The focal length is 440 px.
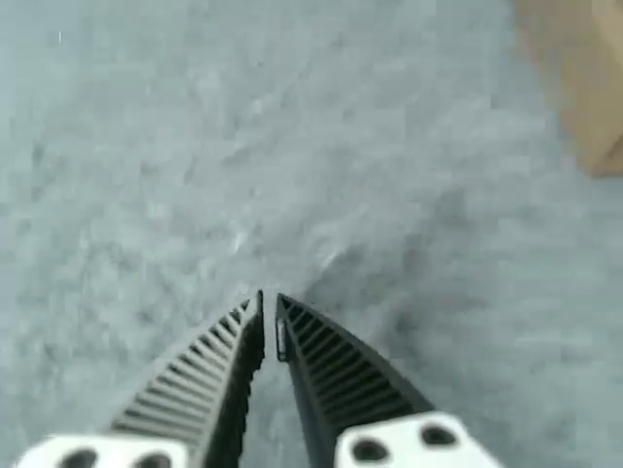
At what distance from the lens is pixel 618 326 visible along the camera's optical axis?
176 millimetres

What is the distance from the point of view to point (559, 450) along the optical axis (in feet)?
0.52

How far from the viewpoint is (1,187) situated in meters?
0.22

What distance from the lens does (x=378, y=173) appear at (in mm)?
209

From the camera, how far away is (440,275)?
0.19 meters

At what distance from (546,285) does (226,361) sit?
0.476ft

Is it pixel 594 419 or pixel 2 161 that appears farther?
pixel 2 161

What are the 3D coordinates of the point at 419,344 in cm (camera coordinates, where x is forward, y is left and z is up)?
(17.6, -4.3, -4.3)

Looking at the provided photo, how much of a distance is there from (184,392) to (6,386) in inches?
5.35

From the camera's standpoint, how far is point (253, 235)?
19.9cm

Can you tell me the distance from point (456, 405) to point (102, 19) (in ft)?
0.94

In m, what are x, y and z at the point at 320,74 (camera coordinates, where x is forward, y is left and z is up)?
(0.238, -0.005, 0.088)

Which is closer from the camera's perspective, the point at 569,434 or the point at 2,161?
the point at 569,434

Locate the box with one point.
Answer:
[574,79]

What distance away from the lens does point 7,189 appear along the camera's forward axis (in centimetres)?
21.7

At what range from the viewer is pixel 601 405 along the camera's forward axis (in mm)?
164

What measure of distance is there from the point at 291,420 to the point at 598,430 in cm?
11.3
